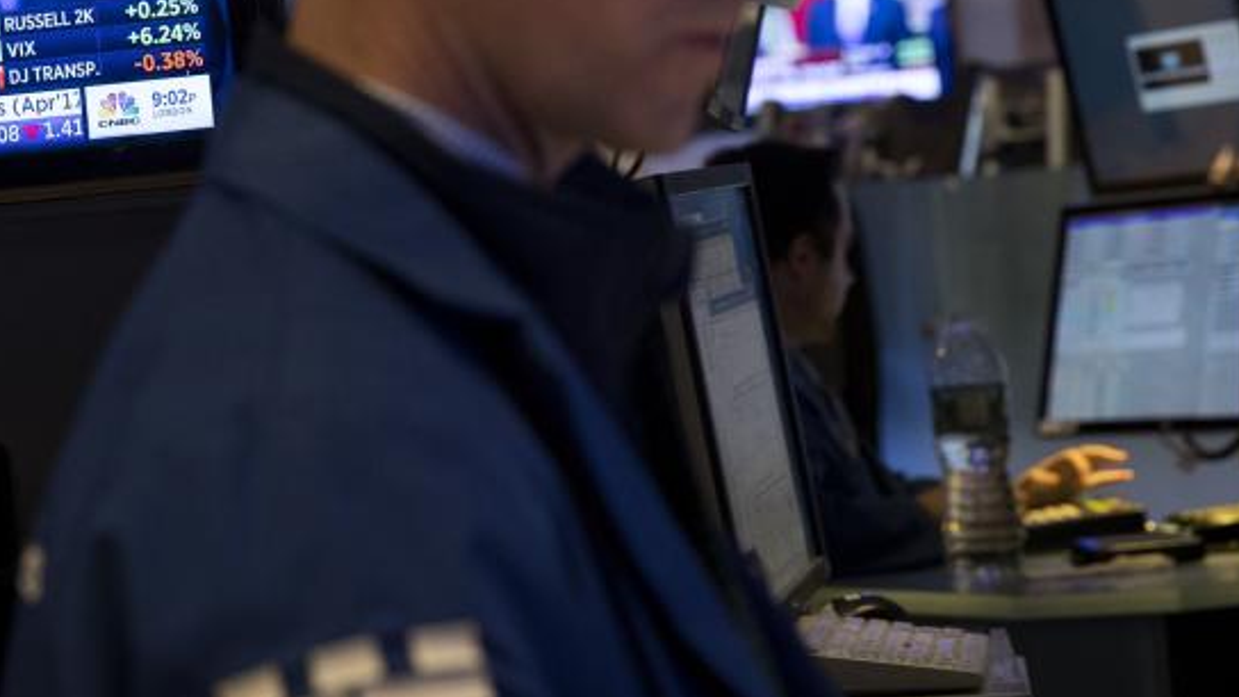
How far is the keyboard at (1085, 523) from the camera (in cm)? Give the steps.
Edges: (1023, 535), (1145, 511)
True span ~ 21.5 cm
Apparent span = sqrt((1145 - 1023)**2 + (535 - 511)**2) = 124 px
Focal length ~ 2400 px
Depth = focal length * true span / apparent span = 2400 * 21.5 / 124 = 416.1 cm
